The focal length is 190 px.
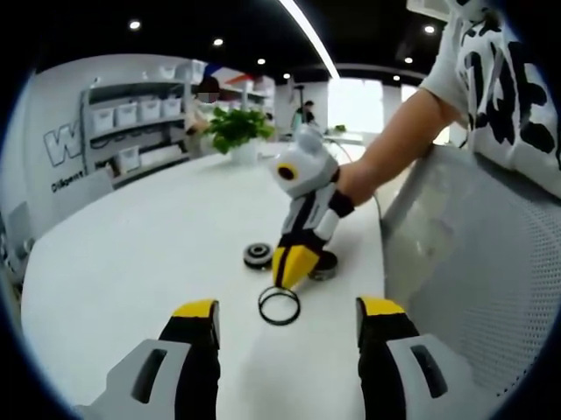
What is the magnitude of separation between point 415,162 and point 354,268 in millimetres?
231

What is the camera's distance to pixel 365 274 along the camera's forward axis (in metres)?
0.220

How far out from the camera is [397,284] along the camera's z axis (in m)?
0.239

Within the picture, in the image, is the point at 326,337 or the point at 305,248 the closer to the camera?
the point at 326,337

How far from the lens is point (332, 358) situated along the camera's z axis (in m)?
0.126

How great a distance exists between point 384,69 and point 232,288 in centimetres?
505.8

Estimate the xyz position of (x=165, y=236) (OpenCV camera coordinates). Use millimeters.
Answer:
(-235, 42, 311)

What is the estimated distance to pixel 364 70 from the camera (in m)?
3.360

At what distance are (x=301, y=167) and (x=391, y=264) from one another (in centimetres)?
22.0

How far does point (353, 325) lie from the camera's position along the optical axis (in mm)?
156

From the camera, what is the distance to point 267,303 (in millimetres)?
188

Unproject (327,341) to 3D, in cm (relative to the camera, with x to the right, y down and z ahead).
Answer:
(3.9, 11.8, 14.3)

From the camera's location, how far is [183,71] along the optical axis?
1728 mm

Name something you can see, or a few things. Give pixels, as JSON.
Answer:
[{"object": "ring", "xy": [279, 304]}]

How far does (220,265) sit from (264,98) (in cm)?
425.2

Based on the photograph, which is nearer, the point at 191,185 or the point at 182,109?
the point at 191,185

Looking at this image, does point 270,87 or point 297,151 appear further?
point 270,87

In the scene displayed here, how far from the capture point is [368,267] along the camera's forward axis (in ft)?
0.757
